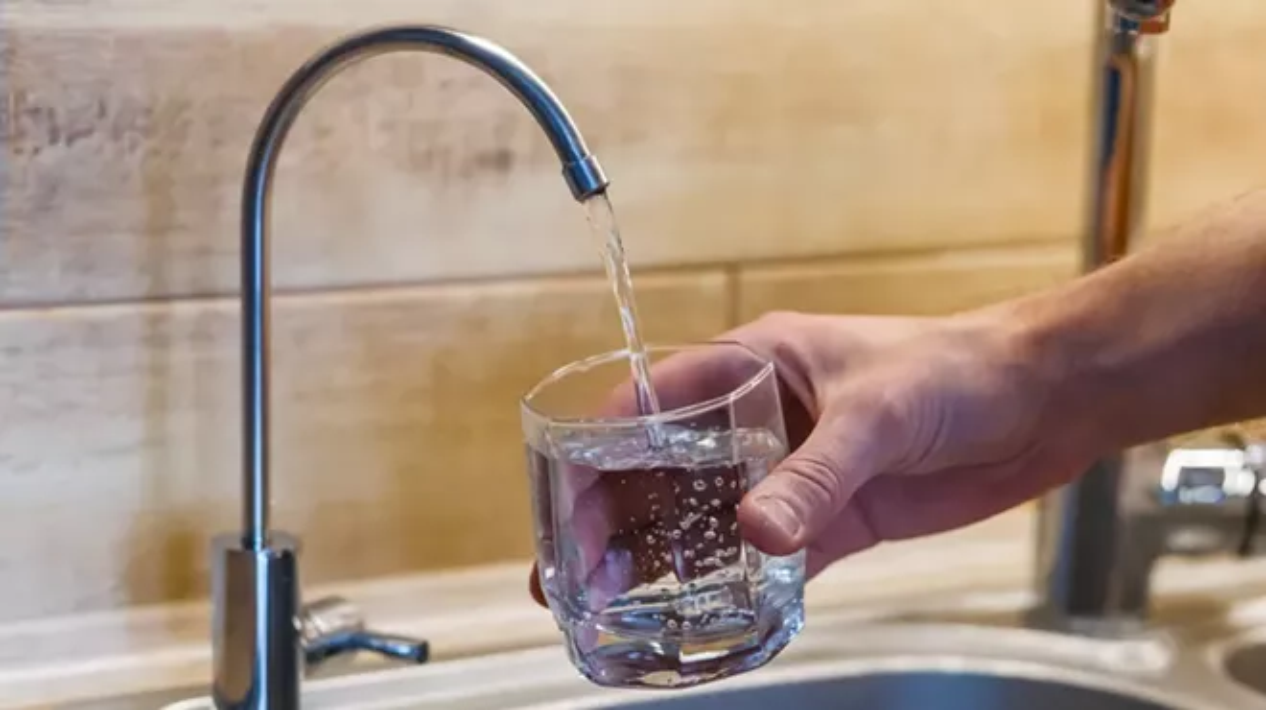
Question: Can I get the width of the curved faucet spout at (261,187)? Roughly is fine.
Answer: About 11 centimeters

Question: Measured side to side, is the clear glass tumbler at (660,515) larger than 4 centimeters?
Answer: Yes

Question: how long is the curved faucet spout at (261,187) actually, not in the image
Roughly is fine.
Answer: About 18 centimeters

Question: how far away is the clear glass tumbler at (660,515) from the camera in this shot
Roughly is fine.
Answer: About 80 centimeters

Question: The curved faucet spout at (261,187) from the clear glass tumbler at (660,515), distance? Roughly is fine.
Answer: About 19 centimeters

